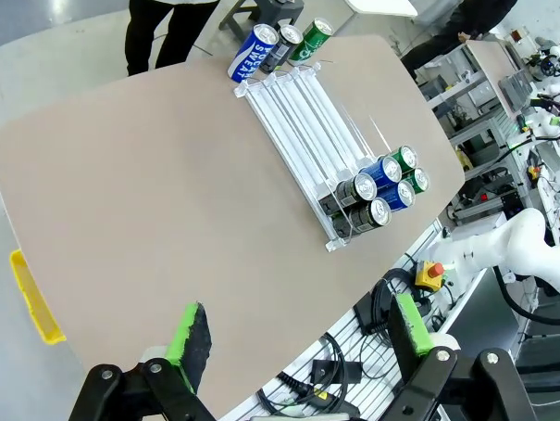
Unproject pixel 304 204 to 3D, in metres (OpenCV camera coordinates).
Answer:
(0.049, -0.012, 0.662)

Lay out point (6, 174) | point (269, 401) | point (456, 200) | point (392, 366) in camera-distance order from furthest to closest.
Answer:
point (456, 200), point (392, 366), point (269, 401), point (6, 174)

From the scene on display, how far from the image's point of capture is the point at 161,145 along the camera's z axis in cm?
54.7

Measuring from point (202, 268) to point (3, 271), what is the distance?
3.593 feet

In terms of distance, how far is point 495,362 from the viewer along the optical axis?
0.280ft

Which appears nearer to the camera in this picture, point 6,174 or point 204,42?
point 6,174

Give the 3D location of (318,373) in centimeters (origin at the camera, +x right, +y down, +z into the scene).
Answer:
(9.3, 38.2, 72.4)

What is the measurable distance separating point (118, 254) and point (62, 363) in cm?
98.6

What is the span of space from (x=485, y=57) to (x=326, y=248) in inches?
84.50

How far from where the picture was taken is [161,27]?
1.658 meters

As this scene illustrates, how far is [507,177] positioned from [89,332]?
2911 millimetres

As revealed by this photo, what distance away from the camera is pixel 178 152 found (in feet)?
1.837

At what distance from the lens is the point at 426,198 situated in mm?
880

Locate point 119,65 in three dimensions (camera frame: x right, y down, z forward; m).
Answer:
(-0.815, -0.743, 1.472)

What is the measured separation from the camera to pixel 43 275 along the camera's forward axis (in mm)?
400

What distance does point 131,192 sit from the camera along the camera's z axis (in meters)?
0.502

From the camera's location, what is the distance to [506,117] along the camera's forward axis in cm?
207.3

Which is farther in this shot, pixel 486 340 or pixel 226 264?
pixel 486 340

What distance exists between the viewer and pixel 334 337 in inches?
31.13

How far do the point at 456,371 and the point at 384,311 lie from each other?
84.6 cm

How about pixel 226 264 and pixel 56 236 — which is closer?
pixel 56 236

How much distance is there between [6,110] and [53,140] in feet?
3.848

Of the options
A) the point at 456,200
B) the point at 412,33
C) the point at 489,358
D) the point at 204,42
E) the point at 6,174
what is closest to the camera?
the point at 489,358
